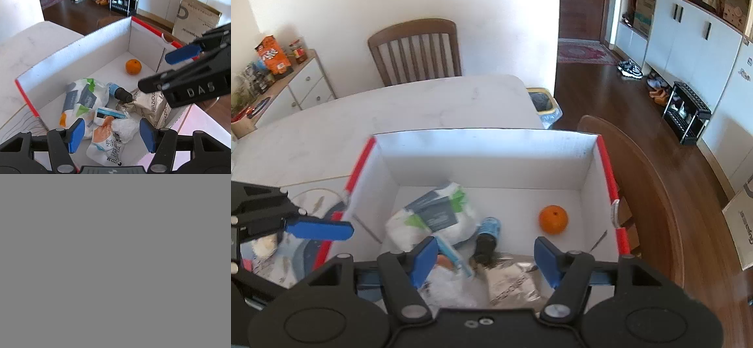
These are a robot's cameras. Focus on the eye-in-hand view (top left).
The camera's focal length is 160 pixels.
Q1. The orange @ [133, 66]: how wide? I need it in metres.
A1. 0.039 m.

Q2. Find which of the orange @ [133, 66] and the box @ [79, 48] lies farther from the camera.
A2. The orange.

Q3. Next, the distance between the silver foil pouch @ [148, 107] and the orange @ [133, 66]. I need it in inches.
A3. 4.3 in.

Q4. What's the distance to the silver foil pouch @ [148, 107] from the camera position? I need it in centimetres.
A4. 27.8 cm.

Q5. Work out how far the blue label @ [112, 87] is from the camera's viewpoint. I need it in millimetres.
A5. 311 mm.

